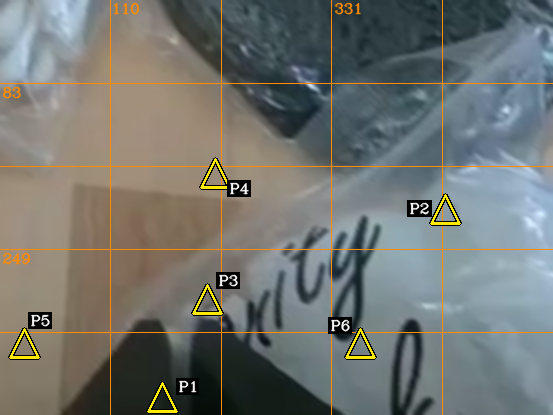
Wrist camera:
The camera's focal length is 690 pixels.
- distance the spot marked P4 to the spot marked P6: 53 millimetres
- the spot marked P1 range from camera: 77 millimetres
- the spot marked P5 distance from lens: 109 millimetres
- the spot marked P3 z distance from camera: 123 millimetres
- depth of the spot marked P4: 137 millimetres
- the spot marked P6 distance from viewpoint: 97 millimetres
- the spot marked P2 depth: 109 millimetres
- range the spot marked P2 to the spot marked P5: 69 millimetres
